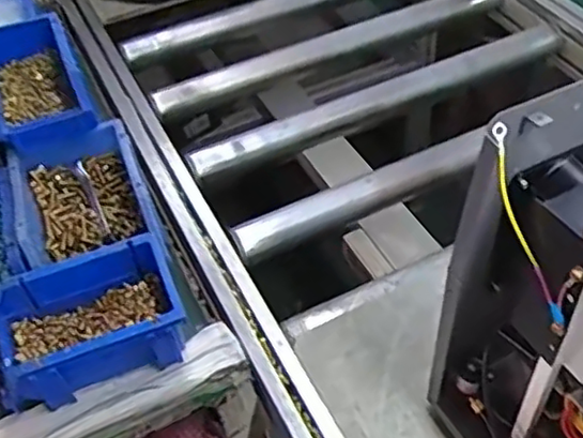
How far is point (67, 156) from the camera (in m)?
0.659
